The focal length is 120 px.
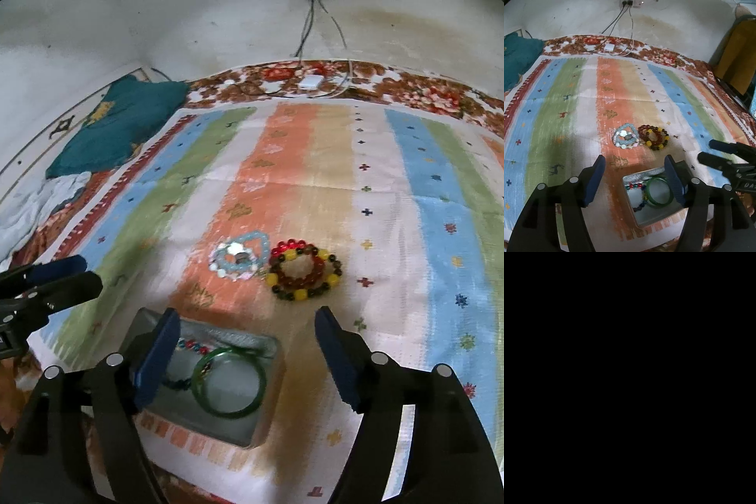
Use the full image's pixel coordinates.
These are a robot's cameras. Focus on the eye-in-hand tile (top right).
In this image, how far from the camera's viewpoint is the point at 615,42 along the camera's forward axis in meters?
0.80

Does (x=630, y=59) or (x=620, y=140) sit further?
(x=630, y=59)

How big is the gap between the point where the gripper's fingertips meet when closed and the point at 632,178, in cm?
8.6

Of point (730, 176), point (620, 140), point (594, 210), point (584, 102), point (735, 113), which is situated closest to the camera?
point (730, 176)

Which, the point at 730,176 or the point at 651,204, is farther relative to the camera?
the point at 651,204

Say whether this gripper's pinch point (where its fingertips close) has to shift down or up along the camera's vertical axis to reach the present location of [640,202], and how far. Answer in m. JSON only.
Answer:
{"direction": "down", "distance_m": 0.117}

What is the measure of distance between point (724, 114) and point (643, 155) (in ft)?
2.24

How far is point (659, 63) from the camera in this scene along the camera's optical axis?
0.80m

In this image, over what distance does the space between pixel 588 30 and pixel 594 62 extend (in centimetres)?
50.9

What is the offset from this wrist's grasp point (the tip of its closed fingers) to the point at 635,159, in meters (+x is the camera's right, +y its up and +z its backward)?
(0.007, -0.042, -0.144)

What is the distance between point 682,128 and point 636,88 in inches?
9.75

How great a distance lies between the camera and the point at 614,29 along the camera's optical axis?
765 mm

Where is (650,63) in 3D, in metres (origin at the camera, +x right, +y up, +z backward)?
(0.142, 0.445, -0.751)

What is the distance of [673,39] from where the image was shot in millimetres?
886

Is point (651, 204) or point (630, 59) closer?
point (651, 204)

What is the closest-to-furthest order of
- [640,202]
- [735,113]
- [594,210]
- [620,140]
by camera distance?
[594,210]
[640,202]
[620,140]
[735,113]

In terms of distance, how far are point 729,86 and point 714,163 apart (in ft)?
4.48

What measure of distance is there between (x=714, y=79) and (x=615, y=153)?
128.0 cm

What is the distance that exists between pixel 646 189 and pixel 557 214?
0.623 ft

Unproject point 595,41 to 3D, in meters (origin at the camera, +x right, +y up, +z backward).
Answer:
(-0.282, 0.679, -0.751)

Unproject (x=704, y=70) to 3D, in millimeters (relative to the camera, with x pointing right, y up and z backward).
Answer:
(764, 582, -965)

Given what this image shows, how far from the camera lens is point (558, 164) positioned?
21.2 cm

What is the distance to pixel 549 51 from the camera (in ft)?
1.83

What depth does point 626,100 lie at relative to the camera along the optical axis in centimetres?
41.3

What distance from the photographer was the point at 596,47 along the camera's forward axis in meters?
0.71

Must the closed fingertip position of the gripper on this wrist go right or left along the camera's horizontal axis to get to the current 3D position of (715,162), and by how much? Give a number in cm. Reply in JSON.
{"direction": "right", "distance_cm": 10.4}

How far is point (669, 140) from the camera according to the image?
1.110 feet
